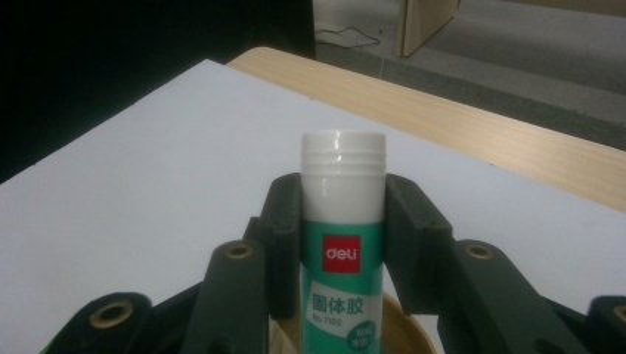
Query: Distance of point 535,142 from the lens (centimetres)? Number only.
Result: 31.9
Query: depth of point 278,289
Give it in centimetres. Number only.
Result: 7.0
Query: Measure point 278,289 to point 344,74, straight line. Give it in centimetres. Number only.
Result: 40.9
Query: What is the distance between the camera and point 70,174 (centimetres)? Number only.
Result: 33.3
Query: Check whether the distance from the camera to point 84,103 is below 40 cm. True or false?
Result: false
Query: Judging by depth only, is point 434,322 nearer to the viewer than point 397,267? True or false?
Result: false
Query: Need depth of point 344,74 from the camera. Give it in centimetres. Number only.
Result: 44.0
